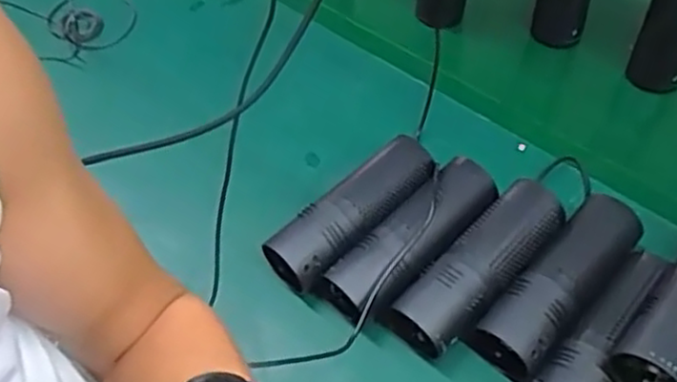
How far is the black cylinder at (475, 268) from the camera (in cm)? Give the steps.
Edges: (405, 340), (553, 193)
True size ≈ 16.7 cm
Size in the image = √((553 − 405)² + (340 − 193)²) = 209 px
Focal length ≈ 700 px
Depth = focal length × true size / size in the image = 700 × 16.7 / 209 = 55.9 cm
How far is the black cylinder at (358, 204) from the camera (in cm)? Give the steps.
Edges: (277, 275), (418, 143)
True size ≈ 16.6 cm
Size in the image = √((418 − 277)² + (275 − 143)²) = 193 px
Depth = focal length × true size / size in the image = 700 × 16.6 / 193 = 60.2 cm
